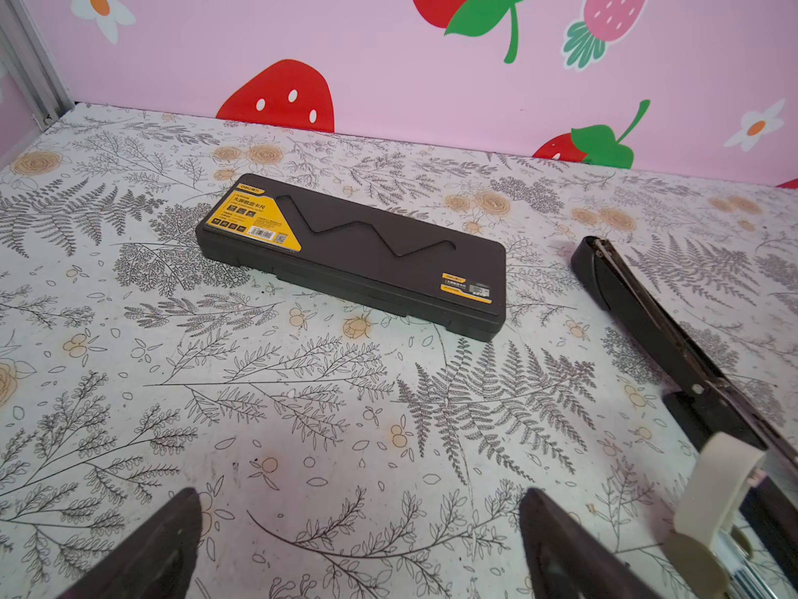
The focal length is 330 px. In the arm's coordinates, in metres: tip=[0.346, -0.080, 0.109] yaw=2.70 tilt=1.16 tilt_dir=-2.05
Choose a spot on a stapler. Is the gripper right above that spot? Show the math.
Stapler: pixel (644, 316)
Where the gripper would land: (340, 555)
Offset right in the picture ≈ 0.230 m
Offset up in the picture ≈ 0.143 m
Picture right, in the arm's axes = (cos(yaw), sin(yaw)) = (cos(2.70), sin(2.70)) = (-0.904, 0.427)
Picture up, in the arm's axes = (-sin(yaw), cos(yaw)) = (-0.427, -0.904)
Move = offset right * picture right + offset up * picture up = 0.230 * (-0.904, 0.427) + 0.143 * (-0.427, -0.904) = (-0.269, -0.031) m
Target = tip + move = (0.346, -0.080) + (-0.269, -0.031) = (0.077, -0.111) m
Distance to move = sqrt((-0.269)^2 + (-0.031)^2) = 0.271 m
Lined up (within 0.02 m)? 0.271 >= 0.02, so no
